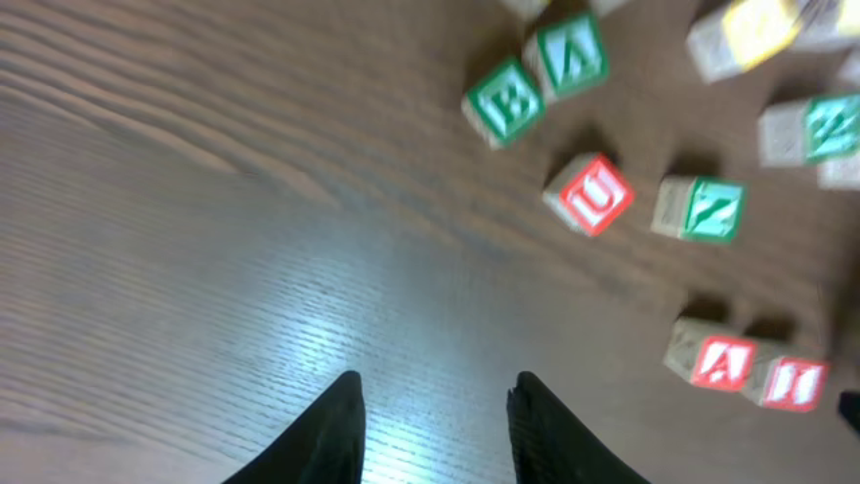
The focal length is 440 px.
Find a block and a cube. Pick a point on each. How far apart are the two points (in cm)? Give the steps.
Block: pixel (503, 102), depth ~ 21.5 cm
Cube: pixel (700, 202), depth ~ 22.7 cm
Gap in the image plane ~ 11.6 cm
Depth gap = 22.7 - 21.5 = 1.2 cm
Distance = sqrt(gap in the image plane**2 + depth gap**2) = sqrt(11.6**2 + 1.2**2) = 11.7 cm
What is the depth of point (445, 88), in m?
0.242
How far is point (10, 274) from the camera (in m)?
0.249
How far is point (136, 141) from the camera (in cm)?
24.0
